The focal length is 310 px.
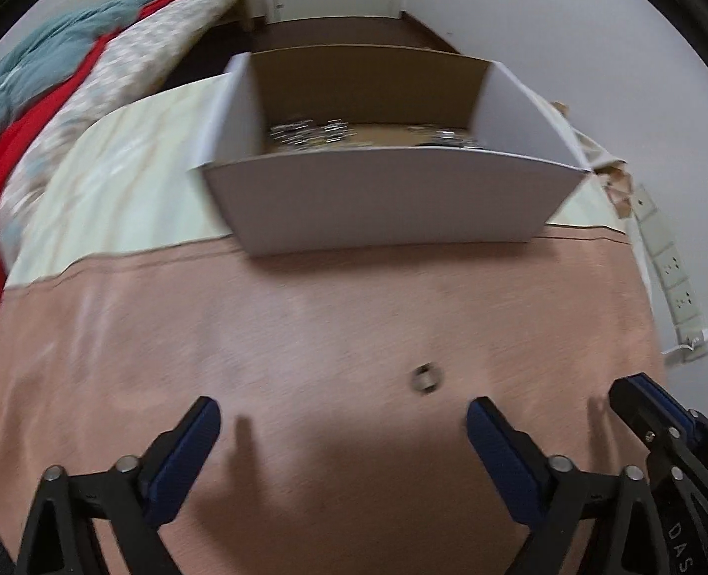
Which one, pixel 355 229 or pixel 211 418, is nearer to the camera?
pixel 211 418

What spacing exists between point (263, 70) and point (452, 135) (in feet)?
0.474

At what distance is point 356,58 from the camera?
0.517 ft

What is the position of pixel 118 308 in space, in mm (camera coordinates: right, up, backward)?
(-137, -10, -139)

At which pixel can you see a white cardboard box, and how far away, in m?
[390,207], 0.132 m

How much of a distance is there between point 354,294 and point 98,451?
169 mm

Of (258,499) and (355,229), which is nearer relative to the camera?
(258,499)

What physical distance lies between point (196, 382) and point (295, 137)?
0.555 feet

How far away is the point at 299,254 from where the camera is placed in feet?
0.519

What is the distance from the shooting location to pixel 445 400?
130 mm

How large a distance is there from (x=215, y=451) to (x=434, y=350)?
0.114m

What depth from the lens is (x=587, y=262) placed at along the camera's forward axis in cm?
17.0

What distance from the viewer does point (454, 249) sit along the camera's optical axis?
16.5cm

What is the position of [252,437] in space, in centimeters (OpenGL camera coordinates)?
(-4.5, -6.6, -11.9)

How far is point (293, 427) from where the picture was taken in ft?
0.401

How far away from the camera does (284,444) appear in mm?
118

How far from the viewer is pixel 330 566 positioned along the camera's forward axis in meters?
0.094

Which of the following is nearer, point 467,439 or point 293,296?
point 467,439
